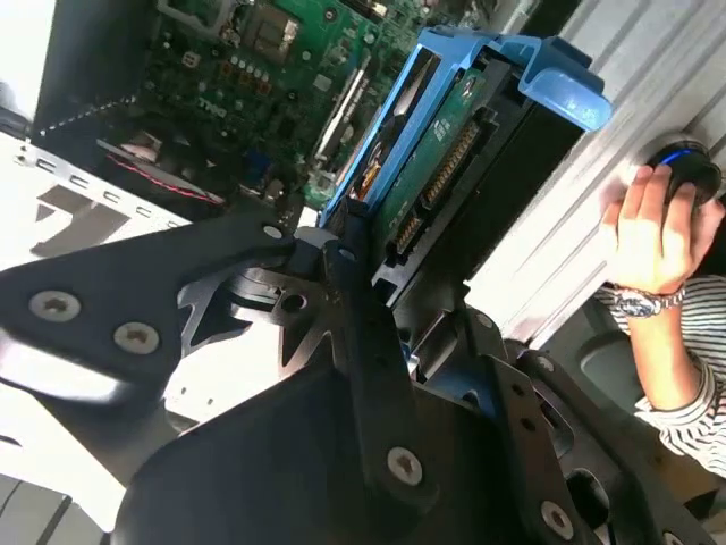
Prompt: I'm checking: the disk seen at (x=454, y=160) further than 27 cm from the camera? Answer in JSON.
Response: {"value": false}

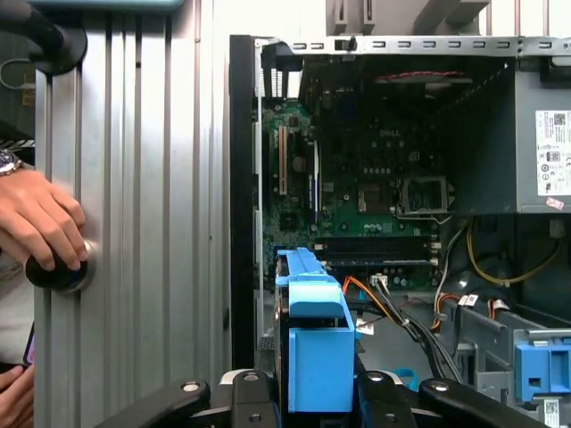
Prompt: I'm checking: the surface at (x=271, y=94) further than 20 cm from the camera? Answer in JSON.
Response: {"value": true}

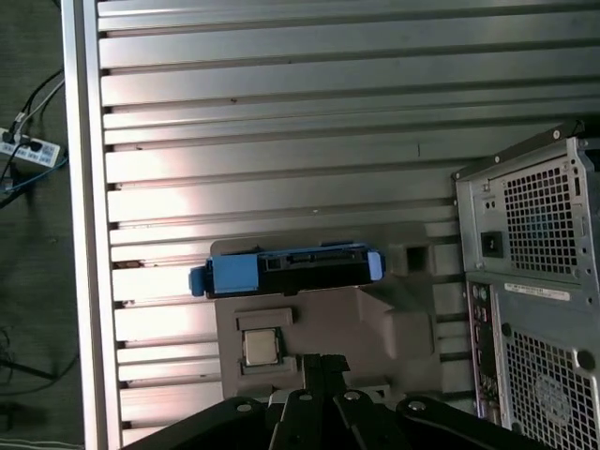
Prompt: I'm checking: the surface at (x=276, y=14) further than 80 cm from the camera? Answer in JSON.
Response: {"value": false}

